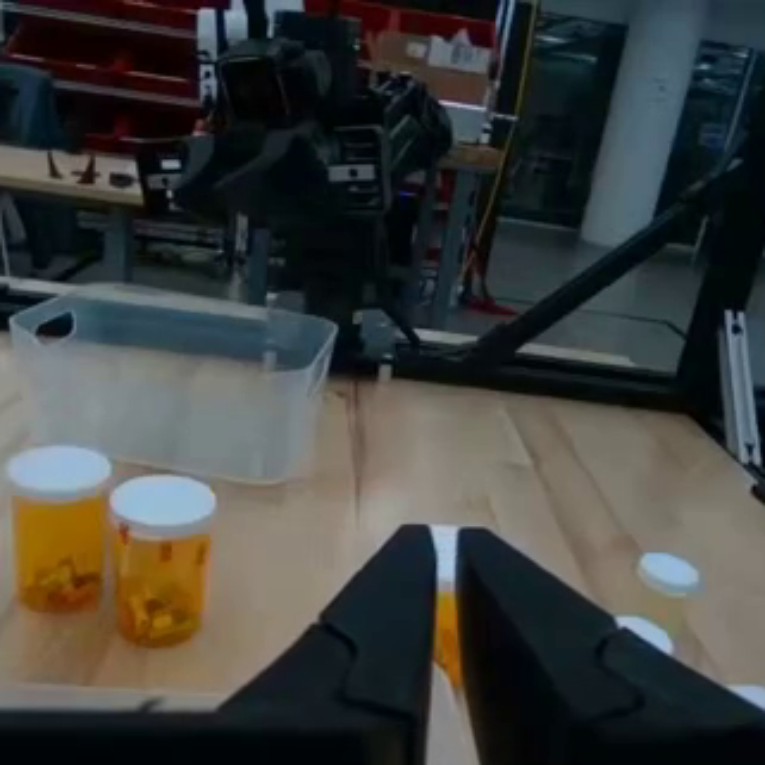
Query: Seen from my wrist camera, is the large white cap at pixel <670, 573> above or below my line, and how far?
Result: Down 12.7 cm
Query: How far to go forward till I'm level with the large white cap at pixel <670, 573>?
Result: ~22.0 cm
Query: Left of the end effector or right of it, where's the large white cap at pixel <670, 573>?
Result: Right
